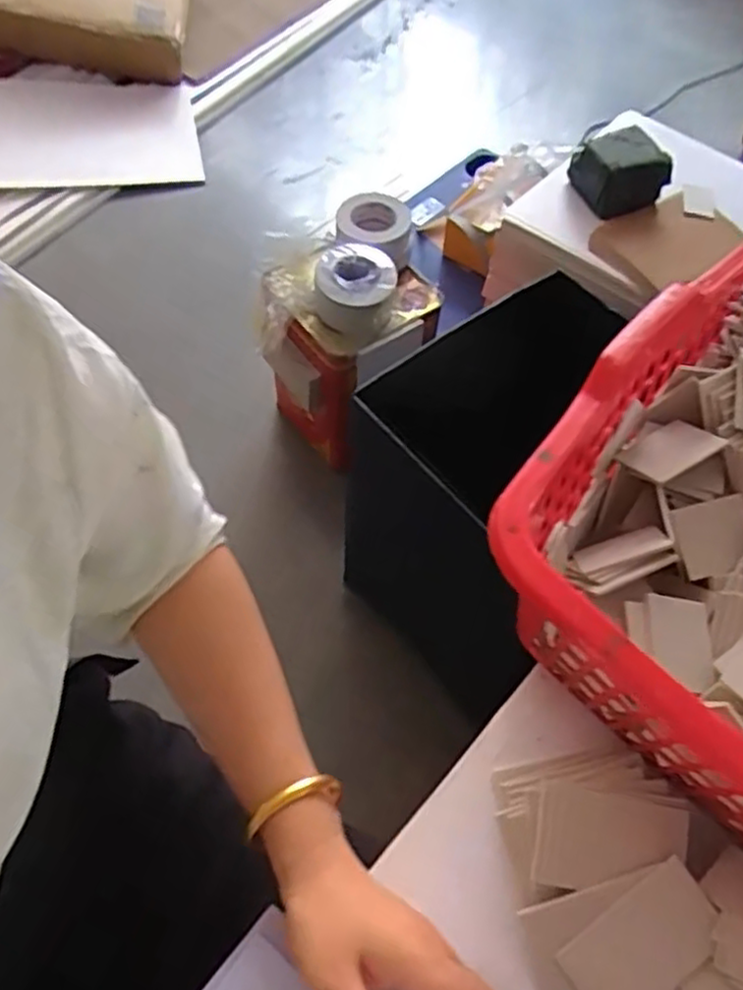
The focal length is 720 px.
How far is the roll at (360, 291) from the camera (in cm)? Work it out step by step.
Edges: (355, 244), (355, 337)
Real size ≈ 15.3 cm
Size in the image = 337 - 244 = 93 px
Distance = focal length * real size / size in the image = 720 * 15.3 / 93 = 118.5 cm
